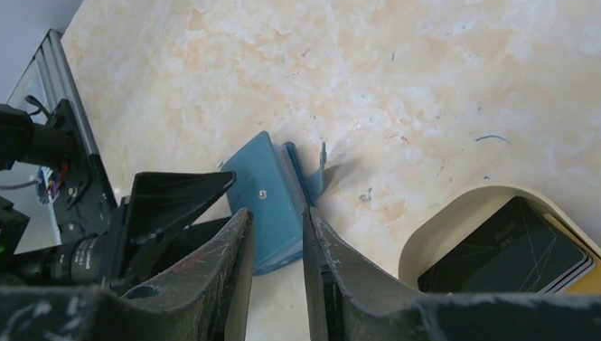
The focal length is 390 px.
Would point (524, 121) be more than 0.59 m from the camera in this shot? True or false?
False
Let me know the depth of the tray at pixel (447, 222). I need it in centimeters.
25.1
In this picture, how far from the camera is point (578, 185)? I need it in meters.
0.238
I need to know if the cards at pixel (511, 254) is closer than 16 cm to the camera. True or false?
False
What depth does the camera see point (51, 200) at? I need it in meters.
0.598
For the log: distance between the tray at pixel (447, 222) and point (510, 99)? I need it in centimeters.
9.7
